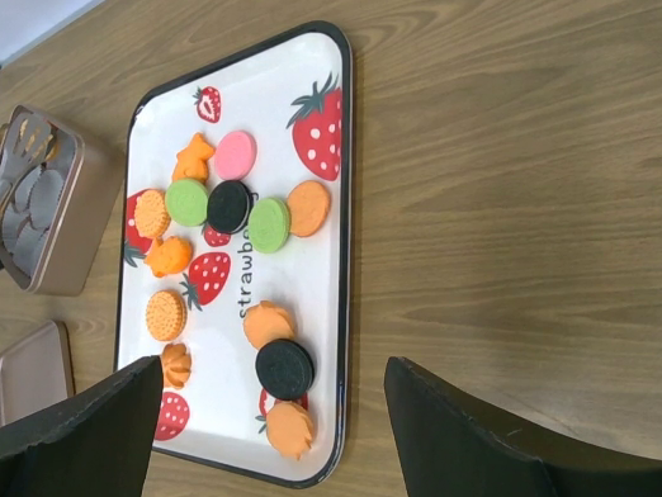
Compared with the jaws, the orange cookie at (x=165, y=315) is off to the left.
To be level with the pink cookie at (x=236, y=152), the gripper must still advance 283 millimetres.
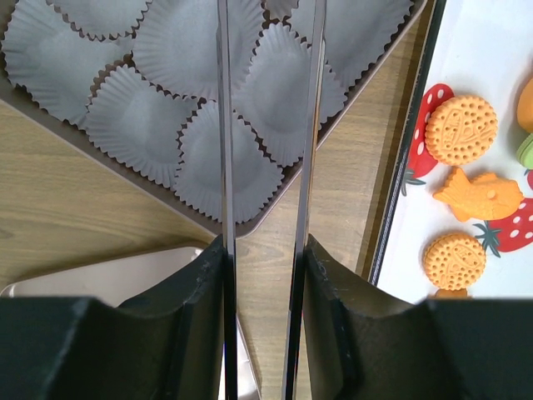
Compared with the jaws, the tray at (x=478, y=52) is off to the right.
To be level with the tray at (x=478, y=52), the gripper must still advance 133 millimetres.
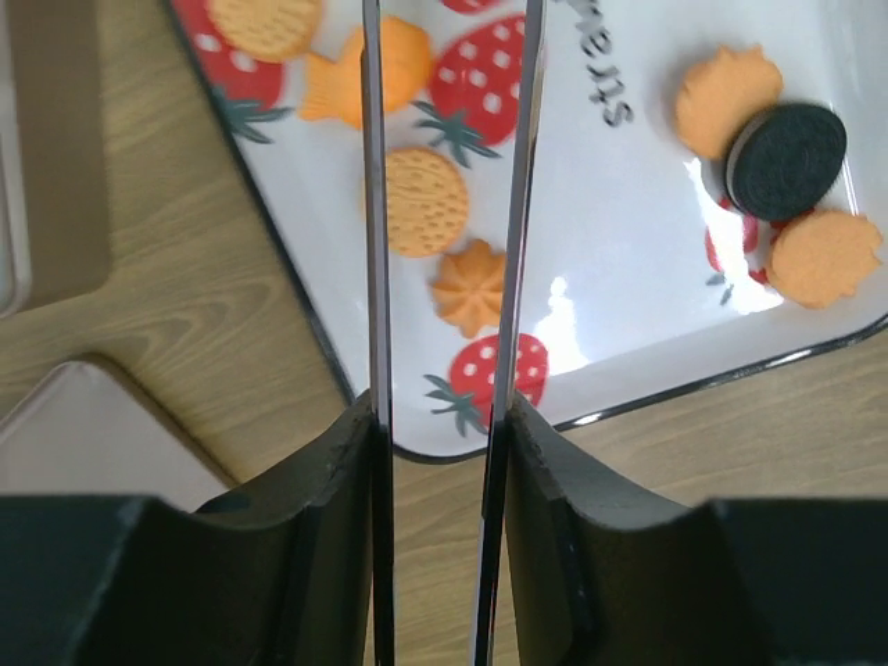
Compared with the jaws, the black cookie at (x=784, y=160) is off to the right.
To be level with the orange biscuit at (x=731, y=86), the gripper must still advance 123 millimetres.
